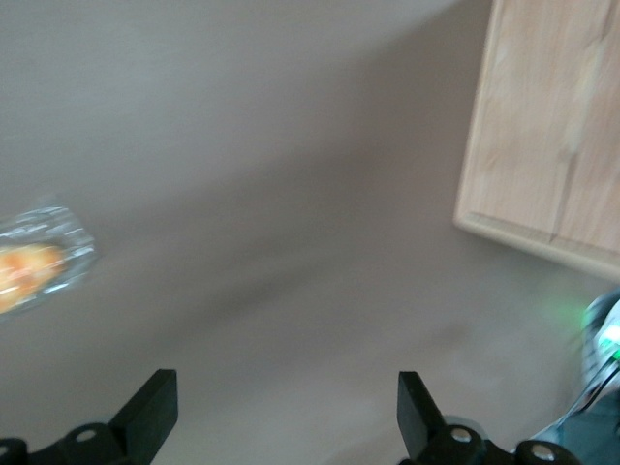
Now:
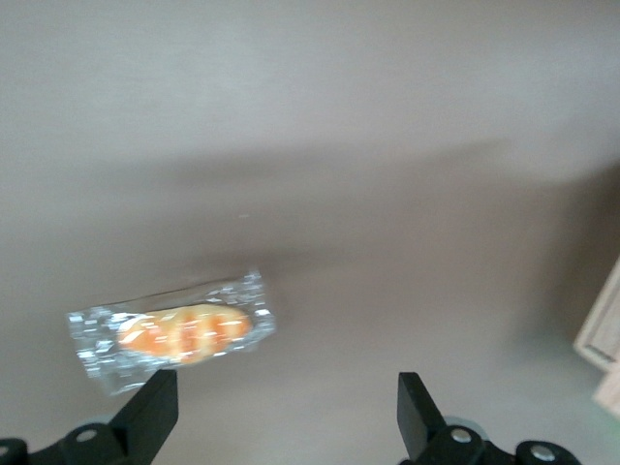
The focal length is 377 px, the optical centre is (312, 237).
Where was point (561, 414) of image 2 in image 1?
[466, 298]
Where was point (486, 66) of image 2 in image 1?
out of view
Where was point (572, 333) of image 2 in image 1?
[449, 212]
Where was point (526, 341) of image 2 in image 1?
[402, 229]
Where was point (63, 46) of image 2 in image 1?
out of view
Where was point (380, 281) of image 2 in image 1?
[207, 192]
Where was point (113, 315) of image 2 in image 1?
out of view
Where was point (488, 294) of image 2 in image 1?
[341, 185]
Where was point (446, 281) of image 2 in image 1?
[286, 179]
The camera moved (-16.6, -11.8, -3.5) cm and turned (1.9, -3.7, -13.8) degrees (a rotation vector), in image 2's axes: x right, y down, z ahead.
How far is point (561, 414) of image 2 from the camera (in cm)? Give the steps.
Match in image 1: (466, 298)
Lens distortion: small
Without the rotation = (466, 298) rotated by (-1.9, 3.7, 13.8) degrees = (475, 352)
Shift in x = 475 - 561 = -86 px
Pixels from centre = 475 - 312 = 163 px
Depth = (focal length × move right - pixels from centre × move ahead) / shift = (377 × (-16.6) - 163 × (-3.5)) / (-86) = (-6258.2 - (-570.5)) / (-86) = -5687.7 / (-86) = 66.1 cm
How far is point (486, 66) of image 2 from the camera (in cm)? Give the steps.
Match in image 1: out of view, so can't triangulate
Depth by eye ≈ 42.7 cm
